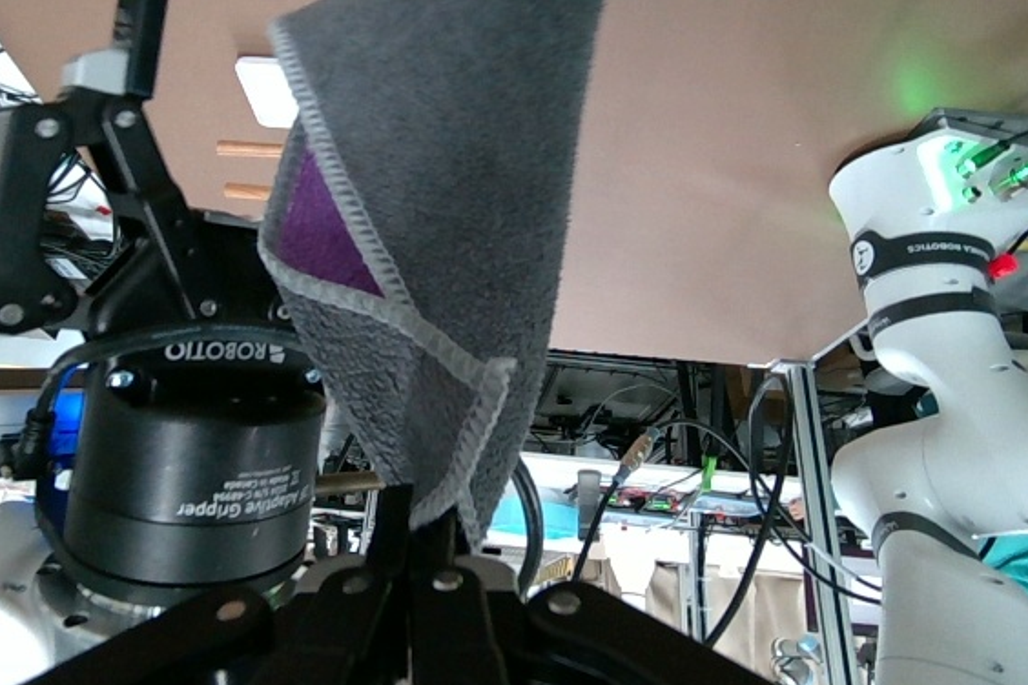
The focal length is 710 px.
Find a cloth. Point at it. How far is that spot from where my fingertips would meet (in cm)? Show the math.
Where the fingertips would meet: at (421, 520), depth ≈ 16.4 cm
Cloth: at (416, 215), depth ≈ 15.9 cm
Ahead = object depth - fingertip depth = 15.9 - 16.4 = -0.5 cm
Right of the fingertips ≈ -0.1 cm
Down from the fingertips ≈ -7.0 cm
Straight-line distance = √(ahead² + right² + down²) = √((-0.5)² + (-0.1)² + (-7.0)²) = 7.0 cm
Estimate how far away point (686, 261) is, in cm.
100.9
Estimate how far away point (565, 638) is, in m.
0.102
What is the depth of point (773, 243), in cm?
94.3
